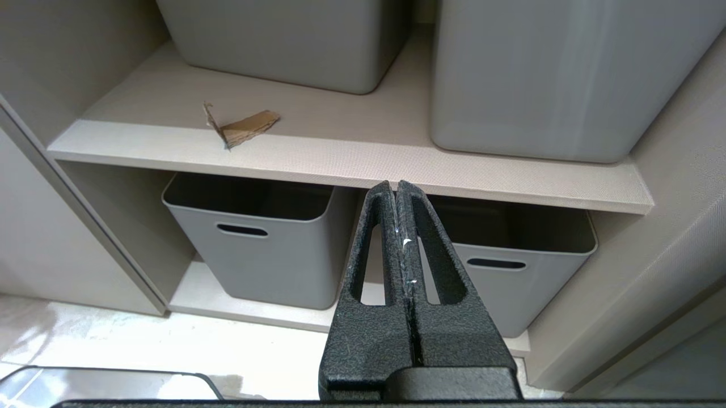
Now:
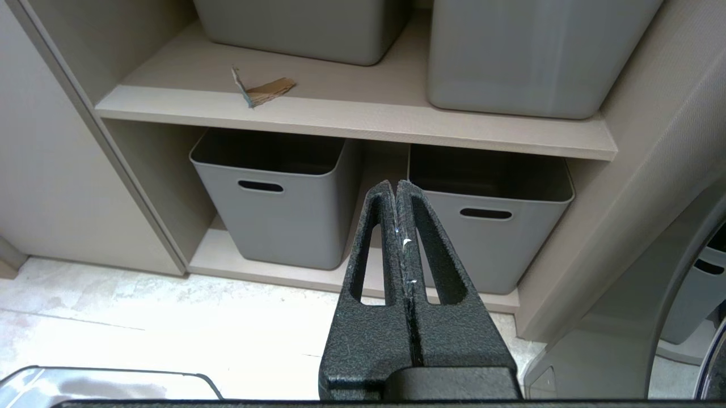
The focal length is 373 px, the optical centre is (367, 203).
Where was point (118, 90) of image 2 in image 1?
[76, 126]
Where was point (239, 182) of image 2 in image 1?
[218, 226]
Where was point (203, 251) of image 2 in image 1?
[184, 291]
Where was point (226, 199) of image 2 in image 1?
[206, 242]
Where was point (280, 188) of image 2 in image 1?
[264, 232]
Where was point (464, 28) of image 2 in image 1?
[475, 65]
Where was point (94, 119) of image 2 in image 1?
[47, 162]
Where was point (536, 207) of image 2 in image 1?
[554, 258]
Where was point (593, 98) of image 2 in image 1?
[624, 142]
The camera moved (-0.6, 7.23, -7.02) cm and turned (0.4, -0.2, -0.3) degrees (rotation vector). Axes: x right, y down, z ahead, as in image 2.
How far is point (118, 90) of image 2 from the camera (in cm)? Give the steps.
Same point in image 1: (76, 126)
Lens distortion: small
Corrected for the turn = (76, 126) rotated by (-0.4, 0.2, 0.3) degrees = (79, 127)
Parallax in x = 79 - 118 = -39 px
Pixels from centre = 79 - 367 = -288 px
Depth = (focal length * move right - pixels from centre * move ahead) / parallax = (373 * (-0.6) - (-288) * (-7.02)) / (-39) = (-223.8 - 2021.76) / (-39) = -2245.56 / (-39) = 57.6 cm
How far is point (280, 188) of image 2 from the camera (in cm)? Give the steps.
Same point in image 1: (264, 232)
Lens distortion: small
Corrected for the turn = (264, 232) rotated by (-0.4, 0.2, 0.3) degrees = (265, 234)
Parallax in y = 234 - 188 = 46 px
Pixels from centre = 234 - 203 = 31 px
Depth = (focal length * move down - pixels from centre * move ahead) / parallax = (373 * 7.23 - 31 * (-7.02)) / 46 = (2696.79 - (-217.62)) / 46 = 2914.41 / 46 = 63.4 cm
